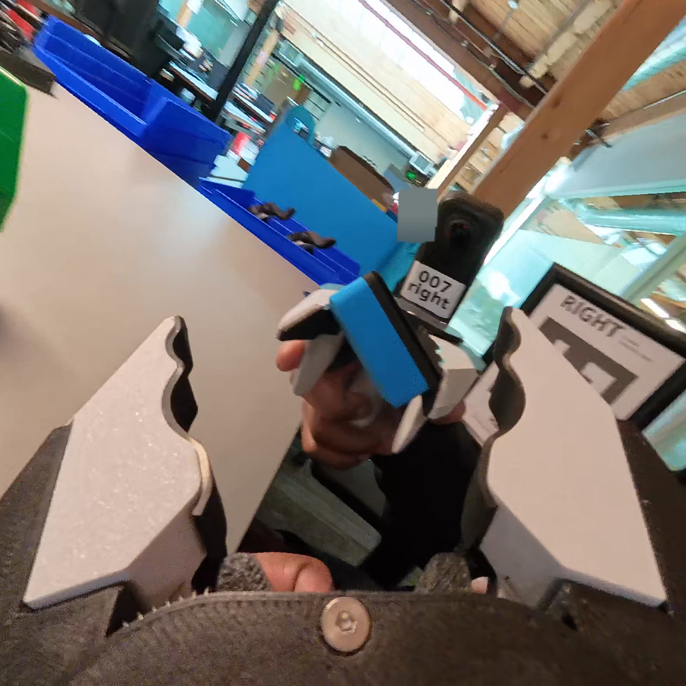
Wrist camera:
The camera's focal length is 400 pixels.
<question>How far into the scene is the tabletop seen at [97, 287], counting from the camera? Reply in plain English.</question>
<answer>Somewhere near 29.0 cm.</answer>
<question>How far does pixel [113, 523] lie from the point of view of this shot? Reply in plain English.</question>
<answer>It's 6.6 cm away.</answer>
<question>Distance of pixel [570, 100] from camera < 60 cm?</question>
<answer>Nope.</answer>
